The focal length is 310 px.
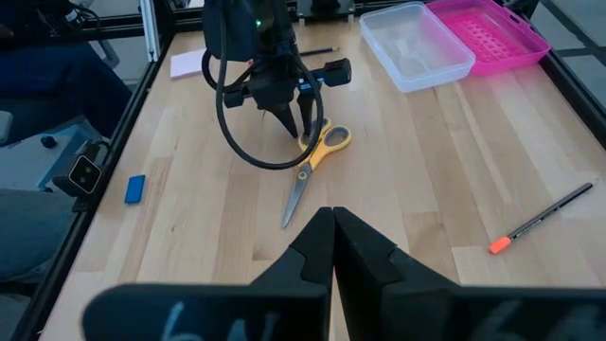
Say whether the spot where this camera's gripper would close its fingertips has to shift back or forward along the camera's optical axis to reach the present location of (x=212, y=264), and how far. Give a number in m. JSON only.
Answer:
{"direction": "forward", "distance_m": 0.259}

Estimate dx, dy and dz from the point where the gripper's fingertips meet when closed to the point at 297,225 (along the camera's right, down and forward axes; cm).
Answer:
(-1.6, 5.3, 27.9)

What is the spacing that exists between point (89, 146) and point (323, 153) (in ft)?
1.15

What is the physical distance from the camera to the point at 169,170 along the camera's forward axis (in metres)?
0.46

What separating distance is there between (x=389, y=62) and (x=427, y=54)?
3.94 inches

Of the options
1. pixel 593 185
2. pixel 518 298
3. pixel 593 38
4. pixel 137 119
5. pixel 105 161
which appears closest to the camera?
pixel 518 298

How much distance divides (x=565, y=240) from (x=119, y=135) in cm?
65.0

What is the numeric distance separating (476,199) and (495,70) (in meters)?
0.27

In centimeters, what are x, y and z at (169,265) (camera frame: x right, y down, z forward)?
(-16.3, 11.8, 37.3)

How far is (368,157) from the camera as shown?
1.448 ft

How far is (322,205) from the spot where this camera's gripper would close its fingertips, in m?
0.30

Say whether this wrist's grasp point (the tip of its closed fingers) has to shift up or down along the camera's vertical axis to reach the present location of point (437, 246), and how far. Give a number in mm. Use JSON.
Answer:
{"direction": "down", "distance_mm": 72}

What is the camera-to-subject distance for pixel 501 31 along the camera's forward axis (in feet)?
1.93

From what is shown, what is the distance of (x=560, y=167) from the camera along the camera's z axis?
0.40 m

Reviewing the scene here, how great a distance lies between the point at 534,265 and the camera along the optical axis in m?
0.33

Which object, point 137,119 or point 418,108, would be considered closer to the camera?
point 418,108

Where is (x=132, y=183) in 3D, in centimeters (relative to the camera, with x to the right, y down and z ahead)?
(-25.2, 2.1, 45.1)

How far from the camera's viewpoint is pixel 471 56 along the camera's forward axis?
497 mm

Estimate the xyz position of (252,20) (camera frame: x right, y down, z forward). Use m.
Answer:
(-0.050, -0.152, 0.308)

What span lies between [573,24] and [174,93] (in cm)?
258.1

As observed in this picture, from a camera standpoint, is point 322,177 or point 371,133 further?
point 371,133

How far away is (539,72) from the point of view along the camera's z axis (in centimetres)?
51.3

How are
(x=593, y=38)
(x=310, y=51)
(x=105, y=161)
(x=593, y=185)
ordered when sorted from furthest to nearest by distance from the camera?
(x=593, y=38) → (x=310, y=51) → (x=105, y=161) → (x=593, y=185)

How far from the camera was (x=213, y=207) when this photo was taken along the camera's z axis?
0.42 meters

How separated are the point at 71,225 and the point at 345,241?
1.542 feet

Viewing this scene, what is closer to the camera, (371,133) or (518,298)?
(518,298)

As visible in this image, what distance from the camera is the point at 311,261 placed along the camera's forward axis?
0.218ft
